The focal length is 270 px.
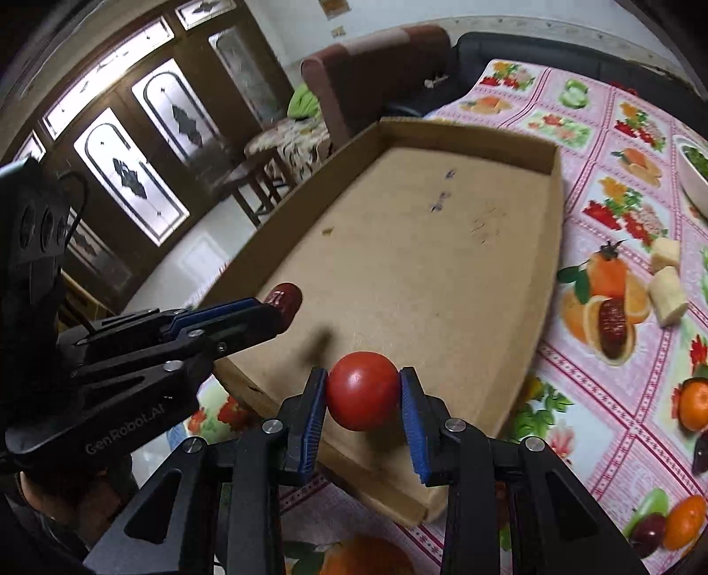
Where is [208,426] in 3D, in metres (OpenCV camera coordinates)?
(-0.113, 0.090, 0.165)

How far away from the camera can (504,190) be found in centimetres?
20.1

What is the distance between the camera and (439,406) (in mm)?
92

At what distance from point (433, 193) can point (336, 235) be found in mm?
94

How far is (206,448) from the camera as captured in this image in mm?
65

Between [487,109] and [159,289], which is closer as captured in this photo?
[487,109]

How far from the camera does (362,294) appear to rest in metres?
0.187

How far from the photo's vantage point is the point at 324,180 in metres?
0.245

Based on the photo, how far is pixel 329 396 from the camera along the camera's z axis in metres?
0.108

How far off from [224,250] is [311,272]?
2.047 metres

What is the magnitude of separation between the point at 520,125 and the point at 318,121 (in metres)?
1.921

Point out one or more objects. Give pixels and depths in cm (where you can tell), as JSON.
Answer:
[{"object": "tray", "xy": [553, 247], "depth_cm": 12.8}, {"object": "date", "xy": [285, 300], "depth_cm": 15.3}, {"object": "dark plum", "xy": [644, 533]}, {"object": "round red tomato", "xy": [362, 390], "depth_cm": 10.2}]

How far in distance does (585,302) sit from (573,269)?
27 millimetres

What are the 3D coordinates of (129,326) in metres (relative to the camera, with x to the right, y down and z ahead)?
(-0.127, 0.012, 0.109)

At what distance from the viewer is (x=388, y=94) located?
1080 millimetres

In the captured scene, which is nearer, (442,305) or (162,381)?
(162,381)

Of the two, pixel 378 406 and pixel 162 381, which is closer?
pixel 162 381

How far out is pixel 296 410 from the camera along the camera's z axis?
0.286ft
